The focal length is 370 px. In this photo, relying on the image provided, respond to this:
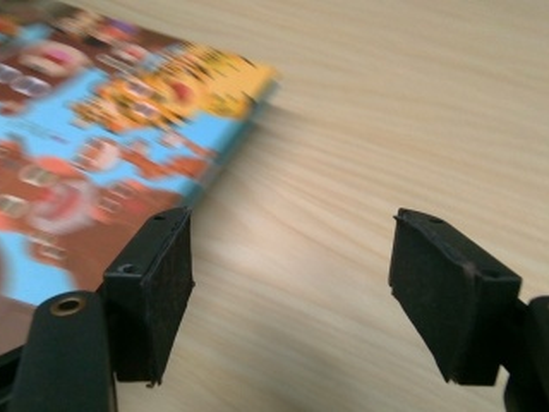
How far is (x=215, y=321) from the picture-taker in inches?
5.26

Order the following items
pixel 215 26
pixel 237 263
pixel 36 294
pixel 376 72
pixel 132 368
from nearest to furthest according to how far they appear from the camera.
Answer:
pixel 132 368
pixel 36 294
pixel 237 263
pixel 376 72
pixel 215 26

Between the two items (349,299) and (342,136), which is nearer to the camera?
(349,299)

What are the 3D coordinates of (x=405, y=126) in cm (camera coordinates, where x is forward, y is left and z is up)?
(20.6, -7.1, 4.3)

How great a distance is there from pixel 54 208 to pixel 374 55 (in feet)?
0.697

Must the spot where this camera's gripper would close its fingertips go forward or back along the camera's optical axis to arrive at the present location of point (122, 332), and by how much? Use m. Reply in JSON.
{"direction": "back", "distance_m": 0.055}

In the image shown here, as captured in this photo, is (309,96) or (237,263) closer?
(237,263)

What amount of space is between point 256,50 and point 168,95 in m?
0.104

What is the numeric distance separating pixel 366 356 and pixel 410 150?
4.31 inches

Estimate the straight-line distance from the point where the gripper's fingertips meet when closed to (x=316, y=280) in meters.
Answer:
0.043

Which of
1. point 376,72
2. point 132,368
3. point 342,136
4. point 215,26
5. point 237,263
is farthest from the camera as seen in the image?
point 215,26

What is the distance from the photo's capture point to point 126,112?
0.495ft

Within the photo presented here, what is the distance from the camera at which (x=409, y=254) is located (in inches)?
3.40

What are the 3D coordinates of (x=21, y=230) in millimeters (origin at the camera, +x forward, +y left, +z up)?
(114, 81, -8)

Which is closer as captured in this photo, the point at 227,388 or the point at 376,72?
the point at 227,388

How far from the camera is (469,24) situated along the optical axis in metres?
0.278

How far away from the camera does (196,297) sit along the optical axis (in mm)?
139

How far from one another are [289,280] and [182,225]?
0.078 m

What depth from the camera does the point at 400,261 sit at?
0.090 meters

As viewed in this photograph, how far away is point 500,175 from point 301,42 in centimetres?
14.8

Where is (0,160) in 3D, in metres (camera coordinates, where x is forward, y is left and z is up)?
(0.130, 0.100, 0.017)

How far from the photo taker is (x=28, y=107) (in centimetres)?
14.8

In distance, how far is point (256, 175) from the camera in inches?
6.97

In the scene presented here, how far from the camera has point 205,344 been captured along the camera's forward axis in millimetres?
128

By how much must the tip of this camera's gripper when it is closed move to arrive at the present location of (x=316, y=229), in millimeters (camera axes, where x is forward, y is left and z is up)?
(48, -15, -3)

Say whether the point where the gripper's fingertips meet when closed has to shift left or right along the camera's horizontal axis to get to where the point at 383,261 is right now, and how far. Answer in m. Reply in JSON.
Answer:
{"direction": "right", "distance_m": 0.041}

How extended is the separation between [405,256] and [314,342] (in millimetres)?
59
